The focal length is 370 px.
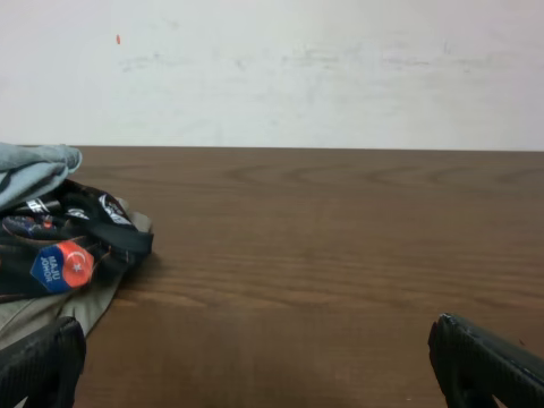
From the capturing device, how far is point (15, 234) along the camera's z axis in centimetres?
25.7

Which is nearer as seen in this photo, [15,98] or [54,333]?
[54,333]

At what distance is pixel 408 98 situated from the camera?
0.57 meters

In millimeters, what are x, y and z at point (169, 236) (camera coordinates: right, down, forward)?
(-114, 36, 403)

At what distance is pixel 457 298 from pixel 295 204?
0.21 meters

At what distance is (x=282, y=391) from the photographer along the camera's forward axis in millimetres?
257

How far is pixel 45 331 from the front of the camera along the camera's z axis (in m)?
0.08

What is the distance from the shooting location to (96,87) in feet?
1.83

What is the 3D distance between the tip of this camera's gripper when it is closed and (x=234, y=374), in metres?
0.19

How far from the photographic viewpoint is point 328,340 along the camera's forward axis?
0.29 meters

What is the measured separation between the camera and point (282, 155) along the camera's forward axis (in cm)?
59.1

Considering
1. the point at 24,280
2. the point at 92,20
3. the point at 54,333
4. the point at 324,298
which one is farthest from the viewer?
the point at 92,20

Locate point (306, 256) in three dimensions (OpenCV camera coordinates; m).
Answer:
(0.035, 0.054, 0.381)

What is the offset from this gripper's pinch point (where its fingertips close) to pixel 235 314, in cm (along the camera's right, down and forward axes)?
(-2.7, 6.1, 21.8)

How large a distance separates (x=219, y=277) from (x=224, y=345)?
77mm

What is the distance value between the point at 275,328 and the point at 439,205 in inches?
11.35

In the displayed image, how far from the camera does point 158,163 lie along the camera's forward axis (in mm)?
558

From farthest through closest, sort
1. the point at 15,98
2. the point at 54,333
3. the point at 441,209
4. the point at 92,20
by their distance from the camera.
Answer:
the point at 15,98 > the point at 92,20 > the point at 441,209 > the point at 54,333

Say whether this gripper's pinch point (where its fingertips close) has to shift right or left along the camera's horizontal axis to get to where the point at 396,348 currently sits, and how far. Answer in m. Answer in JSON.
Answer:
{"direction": "right", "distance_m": 0.101}

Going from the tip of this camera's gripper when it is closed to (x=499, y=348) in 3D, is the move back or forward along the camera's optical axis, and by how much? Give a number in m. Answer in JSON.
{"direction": "back", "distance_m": 0.021}

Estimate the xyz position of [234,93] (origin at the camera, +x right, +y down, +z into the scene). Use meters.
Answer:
(-0.059, -0.171, 0.567)

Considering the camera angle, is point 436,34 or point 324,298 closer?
point 324,298

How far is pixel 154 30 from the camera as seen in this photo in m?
0.52

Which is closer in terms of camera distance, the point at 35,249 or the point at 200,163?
the point at 35,249

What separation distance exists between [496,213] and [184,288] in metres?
0.39

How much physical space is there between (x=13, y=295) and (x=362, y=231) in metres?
0.33

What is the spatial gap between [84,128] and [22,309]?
0.43 m
